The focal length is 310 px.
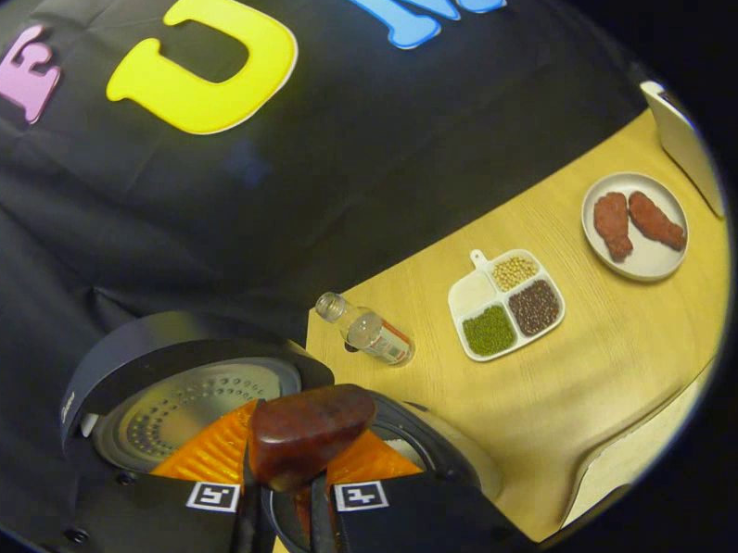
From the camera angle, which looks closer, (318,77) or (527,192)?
(318,77)

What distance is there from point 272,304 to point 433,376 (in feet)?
1.567

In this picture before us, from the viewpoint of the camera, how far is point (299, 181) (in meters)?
0.544

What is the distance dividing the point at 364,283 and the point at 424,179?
0.306 metres

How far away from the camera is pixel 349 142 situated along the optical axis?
1.576 ft

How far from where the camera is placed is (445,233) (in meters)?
0.622

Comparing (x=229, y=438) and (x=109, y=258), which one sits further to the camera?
(x=109, y=258)

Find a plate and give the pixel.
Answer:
[634, 225]

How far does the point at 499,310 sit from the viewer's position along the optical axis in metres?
0.427

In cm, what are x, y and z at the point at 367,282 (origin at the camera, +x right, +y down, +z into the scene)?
(-0.3, 1.5, 69.6)

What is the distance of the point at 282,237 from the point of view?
24.64 inches

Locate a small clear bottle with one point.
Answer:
[366,332]

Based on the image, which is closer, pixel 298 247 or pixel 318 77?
pixel 318 77

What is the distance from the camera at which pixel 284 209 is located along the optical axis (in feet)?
1.915

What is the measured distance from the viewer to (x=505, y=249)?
1.616 feet

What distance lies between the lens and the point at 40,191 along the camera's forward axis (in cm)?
39.5

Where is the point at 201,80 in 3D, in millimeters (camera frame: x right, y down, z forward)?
(-249, -388, 341)

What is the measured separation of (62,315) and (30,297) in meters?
0.130

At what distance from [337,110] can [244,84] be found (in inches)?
6.48
